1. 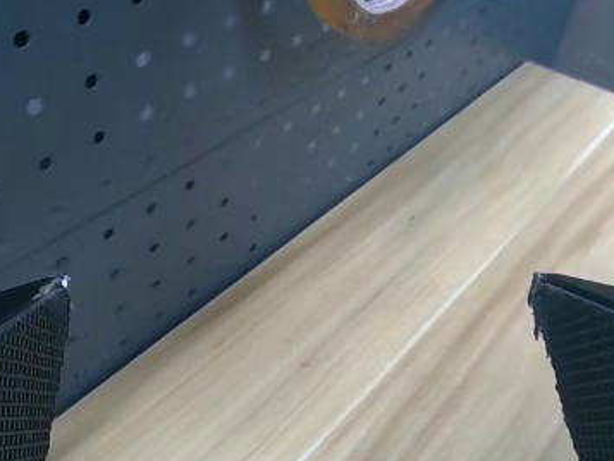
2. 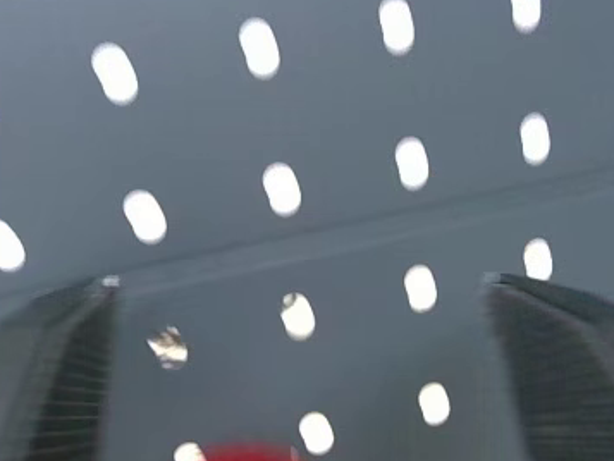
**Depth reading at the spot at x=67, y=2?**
approximately 105 millimeters

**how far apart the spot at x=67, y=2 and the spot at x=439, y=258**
approximately 77 millimeters

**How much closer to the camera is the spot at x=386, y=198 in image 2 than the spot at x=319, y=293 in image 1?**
245 millimeters

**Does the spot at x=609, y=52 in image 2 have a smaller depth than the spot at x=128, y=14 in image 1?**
yep

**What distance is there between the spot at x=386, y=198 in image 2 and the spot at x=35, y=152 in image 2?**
approximately 60 millimeters

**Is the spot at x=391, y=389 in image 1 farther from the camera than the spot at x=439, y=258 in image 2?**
yep

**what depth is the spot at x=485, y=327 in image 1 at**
approximately 364 millimeters

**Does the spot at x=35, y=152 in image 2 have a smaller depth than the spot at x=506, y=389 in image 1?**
yep

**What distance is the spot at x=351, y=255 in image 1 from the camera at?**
approximately 394 millimeters

